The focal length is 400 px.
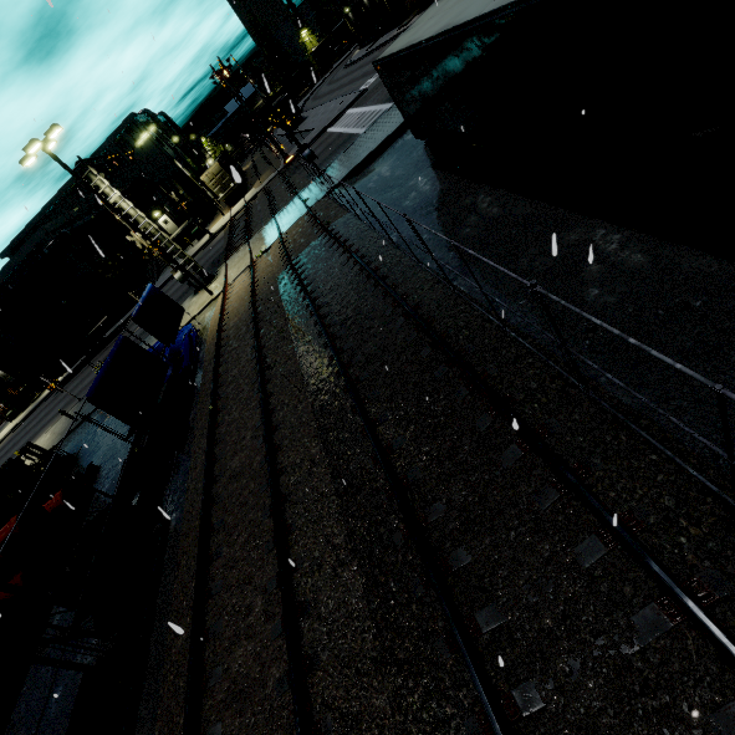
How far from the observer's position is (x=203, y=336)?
19740 millimetres

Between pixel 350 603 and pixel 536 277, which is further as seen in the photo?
pixel 536 277

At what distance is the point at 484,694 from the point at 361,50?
289ft

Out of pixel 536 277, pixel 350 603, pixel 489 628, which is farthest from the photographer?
pixel 536 277

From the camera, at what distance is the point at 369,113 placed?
97.3 feet

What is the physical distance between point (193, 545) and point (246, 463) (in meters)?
2.09

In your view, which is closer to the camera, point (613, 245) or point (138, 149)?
point (613, 245)

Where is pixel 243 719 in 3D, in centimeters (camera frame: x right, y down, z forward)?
(-176, 498, 553)

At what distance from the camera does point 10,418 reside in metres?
48.4

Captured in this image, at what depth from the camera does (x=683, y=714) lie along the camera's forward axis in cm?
323

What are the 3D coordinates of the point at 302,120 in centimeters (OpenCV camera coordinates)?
(-926, -3524, 5725)

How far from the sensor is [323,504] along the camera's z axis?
730cm

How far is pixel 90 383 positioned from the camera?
32.5 m

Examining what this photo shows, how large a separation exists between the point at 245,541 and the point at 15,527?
169 inches

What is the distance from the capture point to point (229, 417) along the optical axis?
38.8 feet

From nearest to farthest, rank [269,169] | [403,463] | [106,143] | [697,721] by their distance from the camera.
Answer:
[697,721], [403,463], [269,169], [106,143]

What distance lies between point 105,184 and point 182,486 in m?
19.3

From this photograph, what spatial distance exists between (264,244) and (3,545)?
19274 millimetres

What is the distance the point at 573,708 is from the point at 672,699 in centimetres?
81

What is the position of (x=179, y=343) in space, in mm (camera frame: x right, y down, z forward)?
(-9875, -1215, 20846)

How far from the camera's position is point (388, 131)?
71.1 ft

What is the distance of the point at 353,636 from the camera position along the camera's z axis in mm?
5388

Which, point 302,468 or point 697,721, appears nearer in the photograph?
point 697,721
